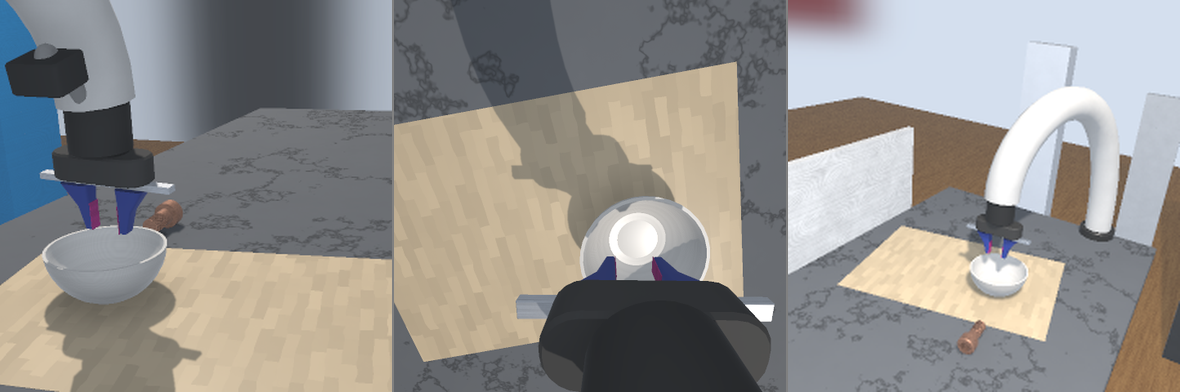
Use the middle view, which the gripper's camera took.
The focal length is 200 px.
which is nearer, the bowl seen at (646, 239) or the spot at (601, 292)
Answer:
Closer: the spot at (601, 292)
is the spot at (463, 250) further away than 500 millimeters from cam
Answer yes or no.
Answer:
No
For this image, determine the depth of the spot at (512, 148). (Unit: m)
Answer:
0.204 meters, roughly.
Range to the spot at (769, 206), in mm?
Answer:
The depth is 198 millimeters.
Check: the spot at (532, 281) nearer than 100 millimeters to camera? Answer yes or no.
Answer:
No
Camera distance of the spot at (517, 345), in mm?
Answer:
It's 258 millimeters away.
